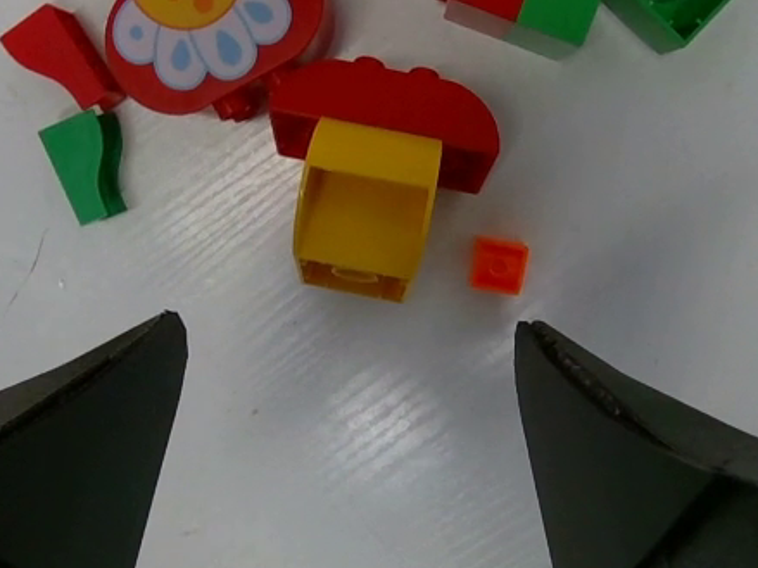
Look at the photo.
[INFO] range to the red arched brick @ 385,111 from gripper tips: 6.4 centimeters
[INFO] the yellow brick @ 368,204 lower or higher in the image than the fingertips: higher
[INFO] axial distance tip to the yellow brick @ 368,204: 3.6 centimeters
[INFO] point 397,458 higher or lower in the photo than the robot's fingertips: lower
